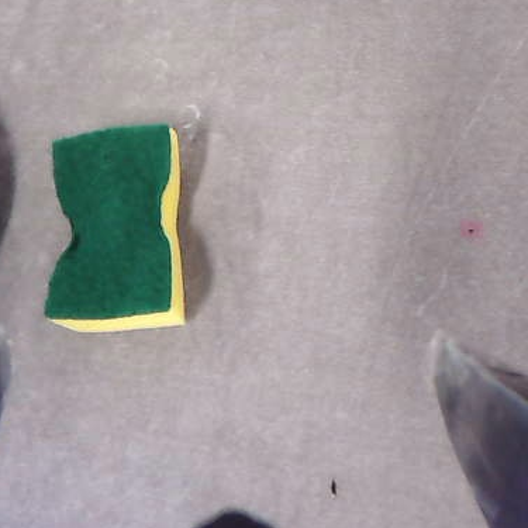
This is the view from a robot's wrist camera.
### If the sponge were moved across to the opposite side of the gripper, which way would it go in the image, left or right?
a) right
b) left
a)

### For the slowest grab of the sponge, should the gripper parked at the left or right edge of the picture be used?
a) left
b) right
b)

